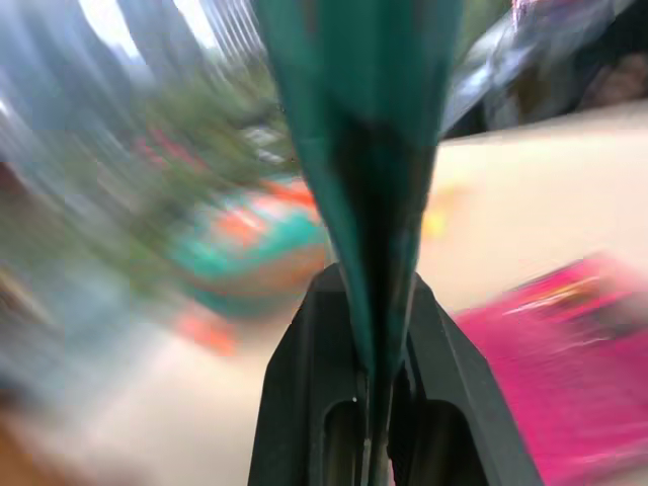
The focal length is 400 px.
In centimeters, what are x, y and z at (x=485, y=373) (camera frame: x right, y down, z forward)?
(2.6, 2.1, 6.4)

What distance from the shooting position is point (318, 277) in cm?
7.9

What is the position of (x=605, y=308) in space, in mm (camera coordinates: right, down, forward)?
(232, 53, 322)

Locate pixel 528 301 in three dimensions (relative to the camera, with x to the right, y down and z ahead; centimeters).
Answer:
(17.8, 4.9, 34.3)

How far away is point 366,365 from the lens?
0.067 metres

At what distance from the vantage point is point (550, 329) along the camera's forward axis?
0.315 meters

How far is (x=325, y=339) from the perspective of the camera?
6.5 cm

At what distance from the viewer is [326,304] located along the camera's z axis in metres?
0.071

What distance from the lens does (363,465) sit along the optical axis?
6.6 cm

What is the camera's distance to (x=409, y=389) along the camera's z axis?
62mm

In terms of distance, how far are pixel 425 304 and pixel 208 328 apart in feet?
1.338

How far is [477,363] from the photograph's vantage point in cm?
6.5

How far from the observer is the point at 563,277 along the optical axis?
357mm
